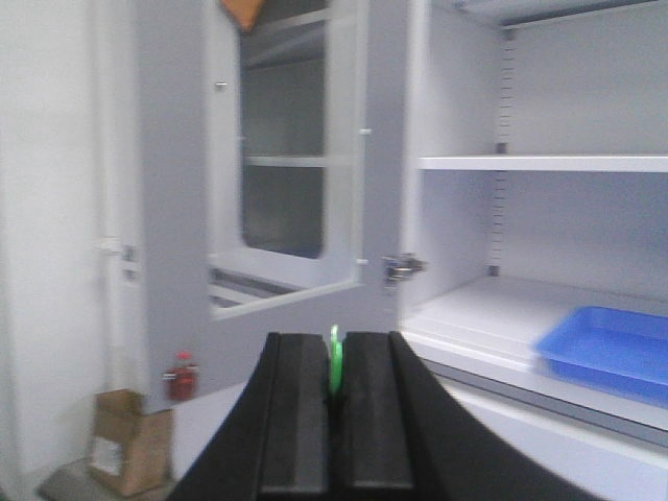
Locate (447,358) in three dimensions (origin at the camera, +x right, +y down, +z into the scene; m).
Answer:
(0.169, 0.184, 0.766)

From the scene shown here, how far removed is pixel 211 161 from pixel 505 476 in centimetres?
48.7

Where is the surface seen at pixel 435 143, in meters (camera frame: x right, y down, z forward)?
(0.185, -0.166, 0.933)

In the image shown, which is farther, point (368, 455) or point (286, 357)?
point (286, 357)

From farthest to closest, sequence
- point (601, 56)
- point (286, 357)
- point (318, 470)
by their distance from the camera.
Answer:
point (601, 56)
point (286, 357)
point (318, 470)

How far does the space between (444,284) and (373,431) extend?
0.969m

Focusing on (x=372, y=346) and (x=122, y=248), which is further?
(x=122, y=248)

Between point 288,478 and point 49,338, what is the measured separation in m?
1.350

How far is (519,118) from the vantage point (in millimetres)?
1092

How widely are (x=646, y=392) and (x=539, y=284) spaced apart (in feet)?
1.675

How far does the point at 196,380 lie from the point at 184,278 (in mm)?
116

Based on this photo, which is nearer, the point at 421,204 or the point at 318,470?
the point at 318,470

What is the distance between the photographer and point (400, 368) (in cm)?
9.9

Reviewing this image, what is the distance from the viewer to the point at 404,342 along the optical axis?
0.362 feet

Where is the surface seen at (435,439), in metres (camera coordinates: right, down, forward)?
(0.015, 0.030, 0.076)

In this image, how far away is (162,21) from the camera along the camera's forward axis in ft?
1.554

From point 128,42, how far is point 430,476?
42.5 centimetres

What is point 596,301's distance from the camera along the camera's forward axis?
38.30 inches

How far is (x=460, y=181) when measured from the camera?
1.023 meters

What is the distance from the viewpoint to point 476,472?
0.068 m

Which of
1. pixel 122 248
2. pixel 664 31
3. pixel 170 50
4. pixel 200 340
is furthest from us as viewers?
pixel 664 31

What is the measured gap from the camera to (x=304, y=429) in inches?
3.29

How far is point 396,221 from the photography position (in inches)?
31.64
